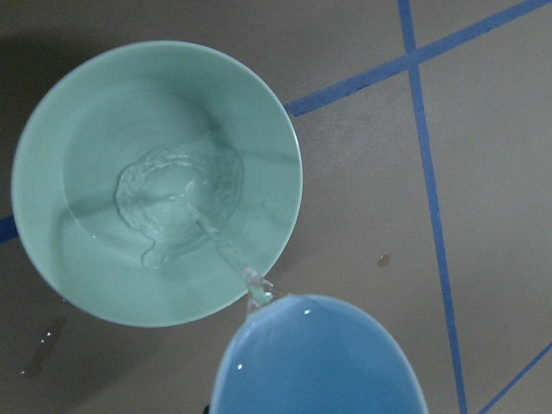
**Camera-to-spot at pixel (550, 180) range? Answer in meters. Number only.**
0.388

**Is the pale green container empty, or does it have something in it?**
It has some clear liquid in the bottom.

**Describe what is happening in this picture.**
Clear liquid is being poured from a blue container into a pale green one on a grey surface with blue lines.

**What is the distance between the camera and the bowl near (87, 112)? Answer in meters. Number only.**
0.177

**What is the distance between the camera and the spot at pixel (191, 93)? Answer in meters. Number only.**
0.193

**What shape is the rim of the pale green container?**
Round

